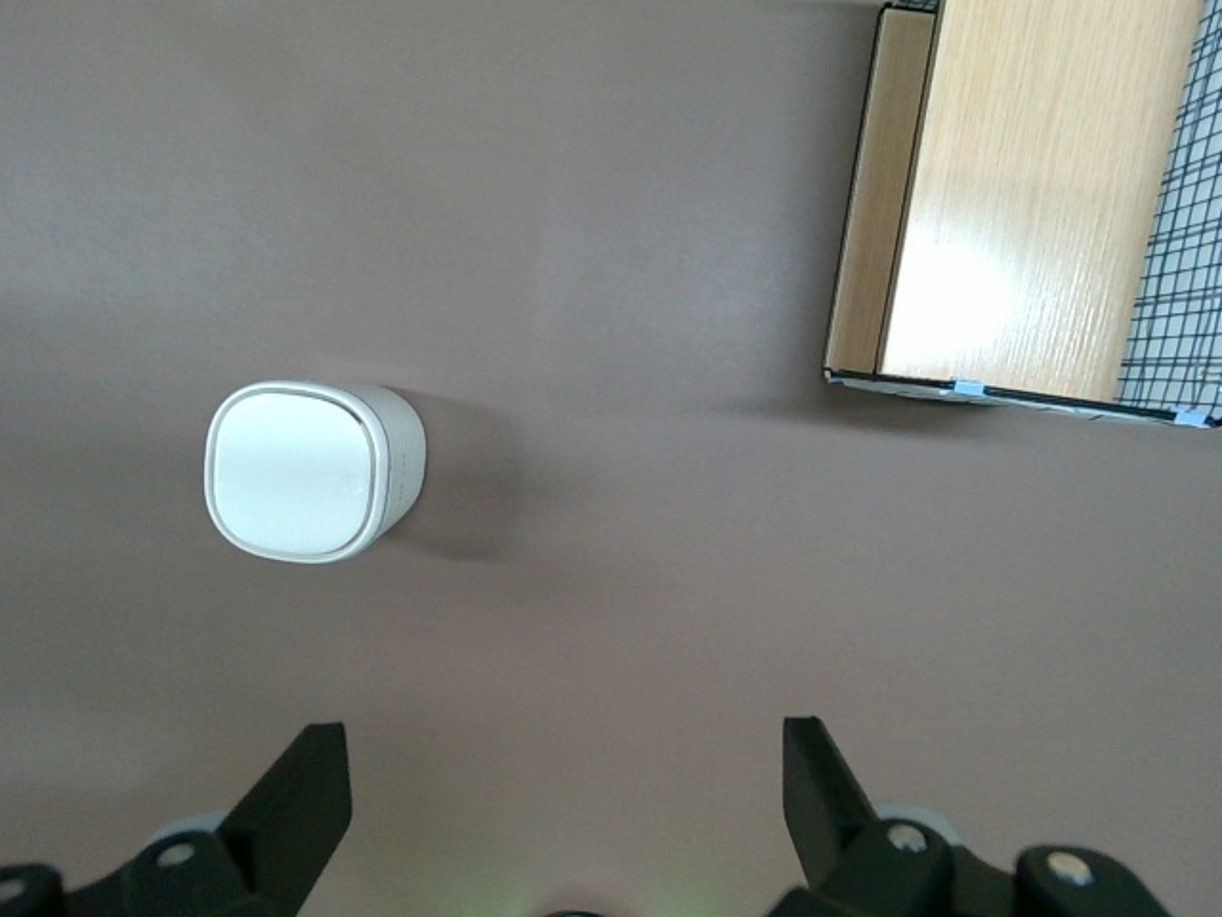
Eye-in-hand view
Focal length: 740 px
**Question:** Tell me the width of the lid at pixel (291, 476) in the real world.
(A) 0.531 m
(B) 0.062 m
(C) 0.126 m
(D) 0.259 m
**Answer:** C

